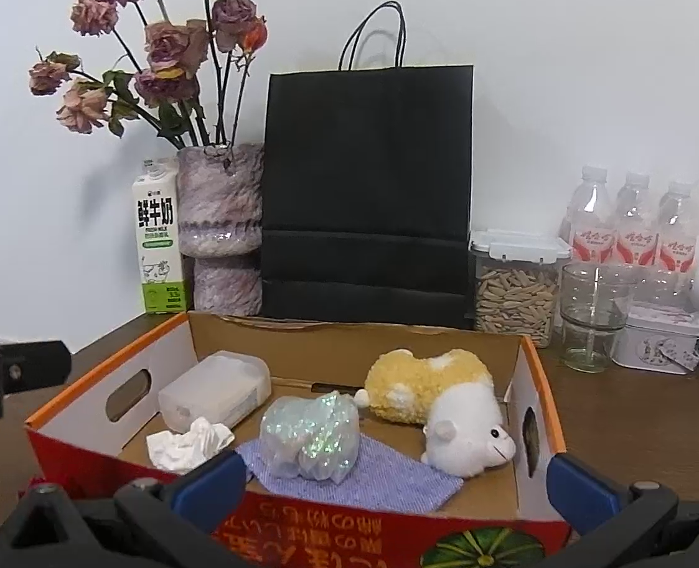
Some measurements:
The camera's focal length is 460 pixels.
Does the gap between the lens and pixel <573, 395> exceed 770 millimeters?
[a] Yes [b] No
[b]
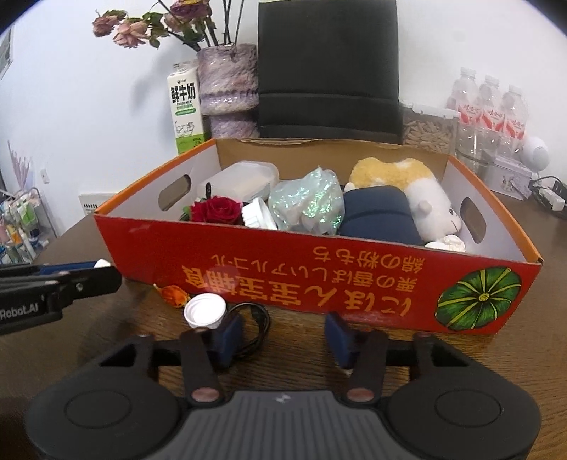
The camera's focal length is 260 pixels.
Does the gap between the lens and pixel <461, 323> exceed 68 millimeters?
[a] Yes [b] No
[a]
